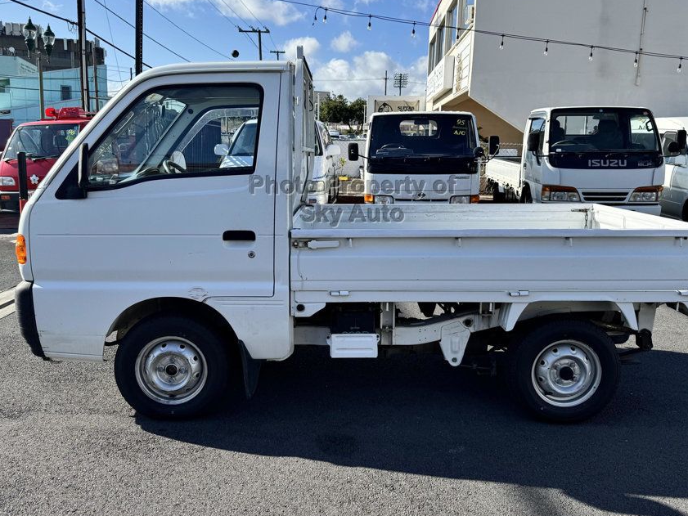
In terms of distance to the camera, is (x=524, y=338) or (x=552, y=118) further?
(x=552, y=118)

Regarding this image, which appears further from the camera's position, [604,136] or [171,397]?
[604,136]

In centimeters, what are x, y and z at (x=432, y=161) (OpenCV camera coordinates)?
(132, -144, 862)

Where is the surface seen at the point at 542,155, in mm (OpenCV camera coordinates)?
(3327, -1712, 9633)

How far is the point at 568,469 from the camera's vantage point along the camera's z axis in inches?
133

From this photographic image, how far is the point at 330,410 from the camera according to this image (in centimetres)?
420

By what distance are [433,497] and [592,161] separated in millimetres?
7553

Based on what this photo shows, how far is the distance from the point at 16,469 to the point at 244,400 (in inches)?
58.5

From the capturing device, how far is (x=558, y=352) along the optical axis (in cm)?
384

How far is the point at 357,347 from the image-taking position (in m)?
3.81

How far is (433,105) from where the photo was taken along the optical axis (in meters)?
29.9

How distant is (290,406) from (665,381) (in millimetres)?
2972

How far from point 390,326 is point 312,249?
801 millimetres

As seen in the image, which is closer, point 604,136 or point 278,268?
point 278,268

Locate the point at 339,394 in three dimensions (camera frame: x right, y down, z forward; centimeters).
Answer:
(-4, 104, 445)

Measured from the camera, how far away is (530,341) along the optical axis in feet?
12.5

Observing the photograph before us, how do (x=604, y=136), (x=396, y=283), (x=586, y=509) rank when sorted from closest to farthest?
(x=586, y=509)
(x=396, y=283)
(x=604, y=136)

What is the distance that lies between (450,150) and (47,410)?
6515 mm

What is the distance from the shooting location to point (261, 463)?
3.50m

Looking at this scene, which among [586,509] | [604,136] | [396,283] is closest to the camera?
[586,509]

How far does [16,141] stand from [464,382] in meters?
11.7

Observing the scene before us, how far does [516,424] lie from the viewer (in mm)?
3931

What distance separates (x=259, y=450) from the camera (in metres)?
3.64
